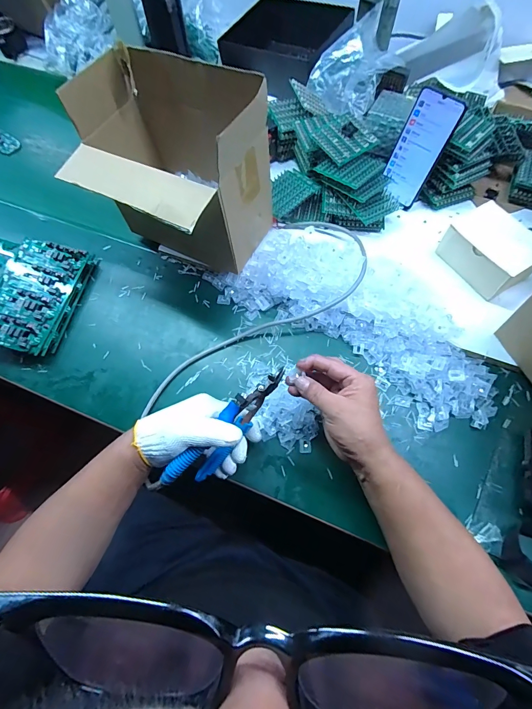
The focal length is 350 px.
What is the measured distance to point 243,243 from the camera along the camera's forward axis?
54.8 cm

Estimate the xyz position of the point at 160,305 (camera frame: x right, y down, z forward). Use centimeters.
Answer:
(-17.4, -8.1, 57.3)

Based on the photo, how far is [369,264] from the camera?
528 millimetres

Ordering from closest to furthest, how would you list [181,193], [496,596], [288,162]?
[496,596] < [181,193] < [288,162]

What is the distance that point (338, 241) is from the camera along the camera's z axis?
1.909ft

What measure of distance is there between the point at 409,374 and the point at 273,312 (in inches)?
8.84

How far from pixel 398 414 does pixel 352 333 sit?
0.134 meters

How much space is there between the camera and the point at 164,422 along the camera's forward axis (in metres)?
0.409

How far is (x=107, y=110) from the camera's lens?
49.3 centimetres

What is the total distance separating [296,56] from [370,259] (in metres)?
0.677

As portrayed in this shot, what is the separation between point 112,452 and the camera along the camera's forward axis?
400 millimetres

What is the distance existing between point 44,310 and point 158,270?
0.186 meters

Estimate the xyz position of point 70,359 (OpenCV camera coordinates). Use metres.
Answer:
(-0.307, 0.008, 0.545)

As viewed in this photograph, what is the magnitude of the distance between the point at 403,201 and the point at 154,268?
0.451 m

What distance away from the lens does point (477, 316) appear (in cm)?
53.3

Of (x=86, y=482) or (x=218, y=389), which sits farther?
(x=218, y=389)

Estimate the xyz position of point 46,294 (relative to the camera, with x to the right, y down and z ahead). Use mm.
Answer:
(-346, -94, 546)

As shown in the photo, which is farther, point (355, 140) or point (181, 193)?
point (355, 140)

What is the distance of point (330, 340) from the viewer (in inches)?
21.28

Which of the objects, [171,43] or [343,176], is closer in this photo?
[343,176]

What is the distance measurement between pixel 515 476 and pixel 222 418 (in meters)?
0.386

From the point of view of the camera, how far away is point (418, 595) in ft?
1.225

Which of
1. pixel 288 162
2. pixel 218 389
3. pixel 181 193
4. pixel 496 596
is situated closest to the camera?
pixel 496 596
